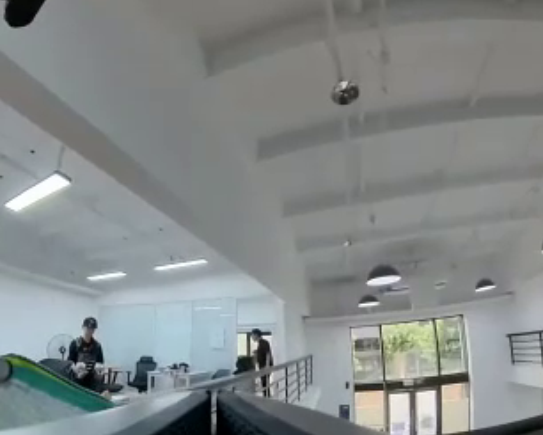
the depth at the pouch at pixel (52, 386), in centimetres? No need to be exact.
The camera is 18 centimetres from the pouch at pixel (52, 386).
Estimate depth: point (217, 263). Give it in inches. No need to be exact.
227 inches or so.
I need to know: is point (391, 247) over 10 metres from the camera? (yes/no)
no
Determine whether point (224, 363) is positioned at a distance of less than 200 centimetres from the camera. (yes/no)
no
